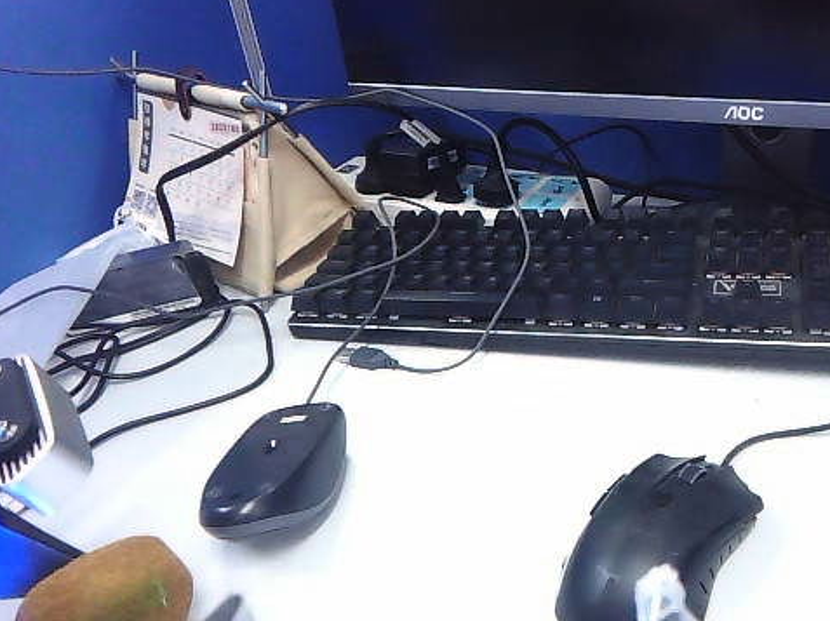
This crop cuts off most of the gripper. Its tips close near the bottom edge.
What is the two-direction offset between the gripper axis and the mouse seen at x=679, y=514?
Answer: Right: 0.077 m and down: 0.191 m.
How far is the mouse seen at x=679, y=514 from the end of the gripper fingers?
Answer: Around 0.284 m.
